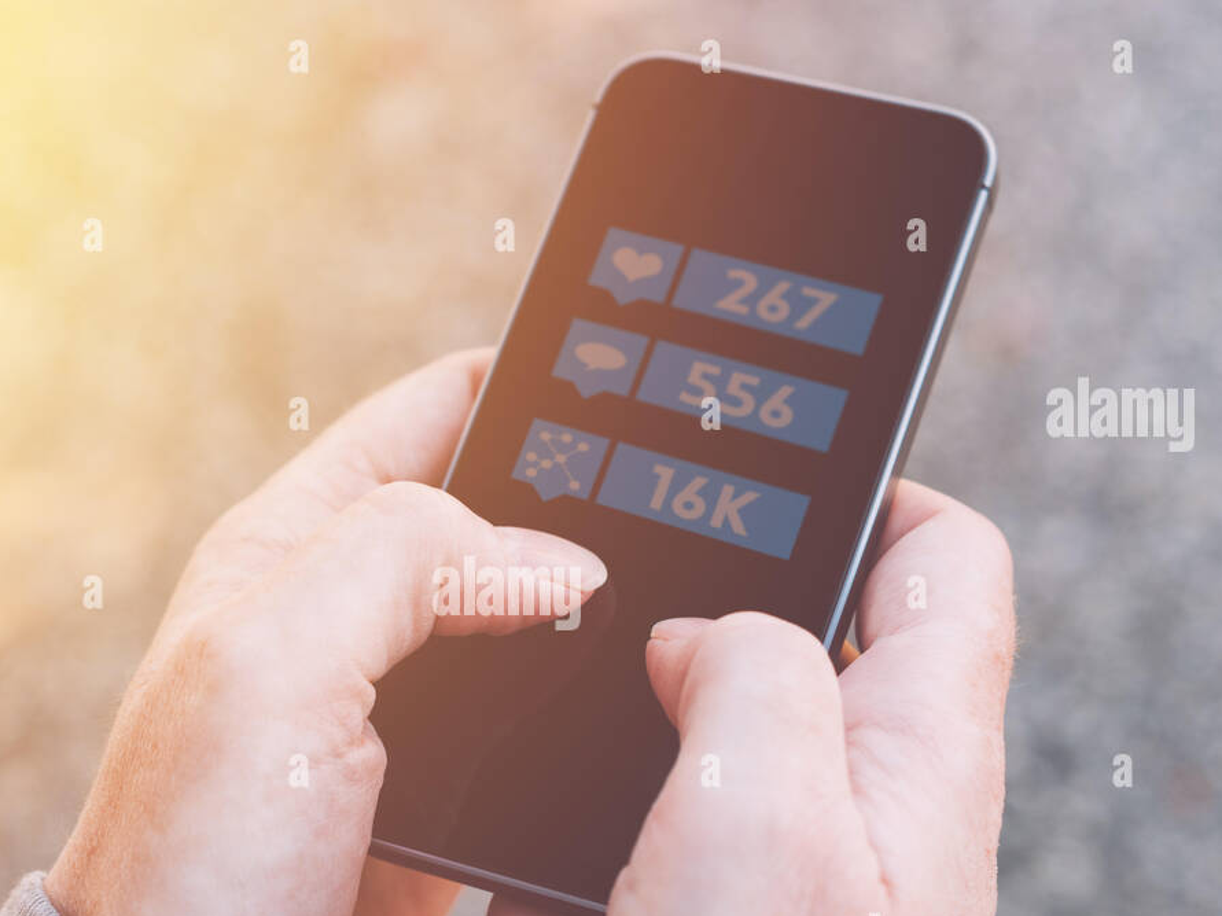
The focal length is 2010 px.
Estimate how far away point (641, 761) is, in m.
0.27
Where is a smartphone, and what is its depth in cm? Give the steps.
Pixel: (678, 441)
Endpoints: (464, 878), (850, 91)
Size in pixels = √((850 - 464)² + (878 - 91)²) = 877 px
Physical size ≈ 12.4 cm
Depth = focal length × physical size / size in pixels = 2010 × 12.4 / 877 = 28.4 cm
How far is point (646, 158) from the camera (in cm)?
29.7
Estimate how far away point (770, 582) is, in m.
0.28
